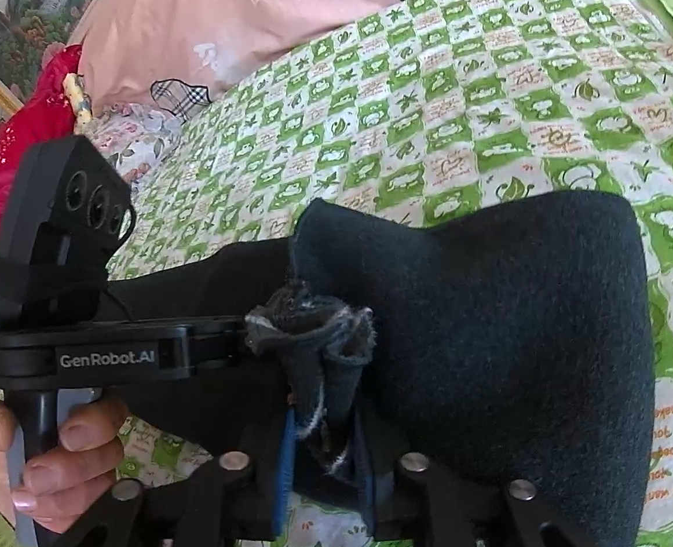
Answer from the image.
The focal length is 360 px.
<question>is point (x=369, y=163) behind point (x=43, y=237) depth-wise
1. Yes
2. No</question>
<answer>1</answer>
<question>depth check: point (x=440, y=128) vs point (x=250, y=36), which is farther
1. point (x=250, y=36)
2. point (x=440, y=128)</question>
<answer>1</answer>
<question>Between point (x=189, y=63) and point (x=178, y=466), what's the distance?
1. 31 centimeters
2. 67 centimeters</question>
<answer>2</answer>
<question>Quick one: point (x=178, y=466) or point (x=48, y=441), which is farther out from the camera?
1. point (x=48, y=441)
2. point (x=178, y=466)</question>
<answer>2</answer>
